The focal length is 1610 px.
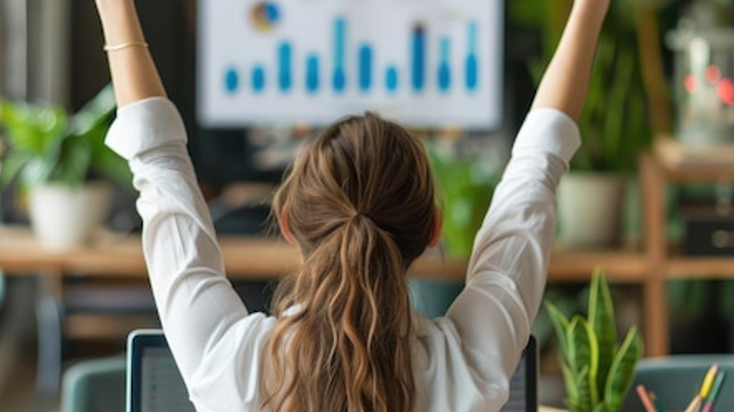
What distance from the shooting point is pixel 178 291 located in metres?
1.55

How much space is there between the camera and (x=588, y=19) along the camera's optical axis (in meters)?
1.76

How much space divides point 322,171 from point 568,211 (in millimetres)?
2548

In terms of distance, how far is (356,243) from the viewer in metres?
1.51

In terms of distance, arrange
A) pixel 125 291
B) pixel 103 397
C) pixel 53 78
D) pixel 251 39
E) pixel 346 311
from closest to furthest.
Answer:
pixel 346 311
pixel 103 397
pixel 251 39
pixel 125 291
pixel 53 78

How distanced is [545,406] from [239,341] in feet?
3.86

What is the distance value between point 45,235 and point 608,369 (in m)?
2.07

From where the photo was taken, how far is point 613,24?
17.5ft

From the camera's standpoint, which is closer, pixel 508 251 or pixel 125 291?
pixel 508 251

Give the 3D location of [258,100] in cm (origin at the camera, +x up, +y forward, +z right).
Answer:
(27, 416, -28)

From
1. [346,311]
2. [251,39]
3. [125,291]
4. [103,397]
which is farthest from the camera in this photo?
[125,291]

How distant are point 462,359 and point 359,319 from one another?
11 centimetres

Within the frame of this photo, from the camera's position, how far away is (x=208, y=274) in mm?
1560

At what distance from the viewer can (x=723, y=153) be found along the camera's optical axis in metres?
3.94

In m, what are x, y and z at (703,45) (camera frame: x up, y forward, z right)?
(0.41, 4.13, 0.86)

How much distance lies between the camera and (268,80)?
13.6 ft

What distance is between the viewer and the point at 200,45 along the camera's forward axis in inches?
164

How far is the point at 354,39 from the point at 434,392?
268cm

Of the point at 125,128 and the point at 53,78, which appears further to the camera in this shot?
the point at 53,78

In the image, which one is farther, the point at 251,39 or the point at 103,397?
the point at 251,39

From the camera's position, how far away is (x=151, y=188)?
161 cm

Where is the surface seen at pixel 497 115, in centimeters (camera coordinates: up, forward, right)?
(24, 421, 34)

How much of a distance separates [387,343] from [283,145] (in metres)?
2.70
